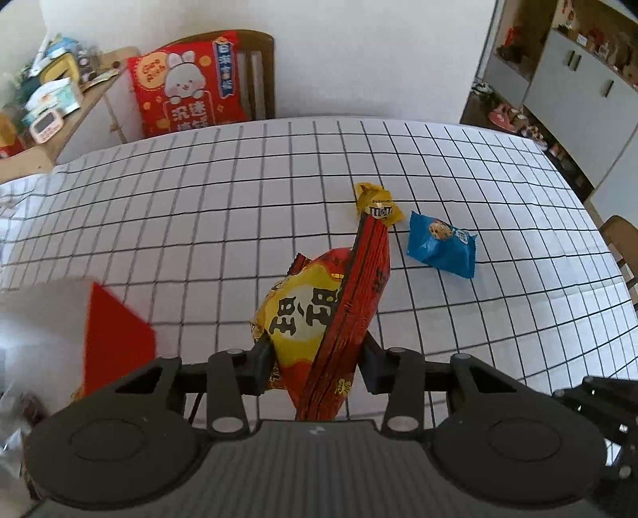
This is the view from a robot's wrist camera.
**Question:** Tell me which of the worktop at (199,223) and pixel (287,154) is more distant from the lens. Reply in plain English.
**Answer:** pixel (287,154)

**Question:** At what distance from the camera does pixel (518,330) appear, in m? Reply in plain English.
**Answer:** I'd estimate 0.27 meters.

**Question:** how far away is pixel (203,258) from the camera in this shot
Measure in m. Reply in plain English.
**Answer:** Roughly 0.31 meters.

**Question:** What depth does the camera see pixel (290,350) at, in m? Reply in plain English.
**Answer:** It's roughly 0.12 meters from the lens.

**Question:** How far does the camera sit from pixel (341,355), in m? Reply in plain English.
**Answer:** Its depth is about 0.11 meters.

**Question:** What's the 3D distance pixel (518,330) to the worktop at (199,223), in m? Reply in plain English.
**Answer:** Just about 0.38 meters.

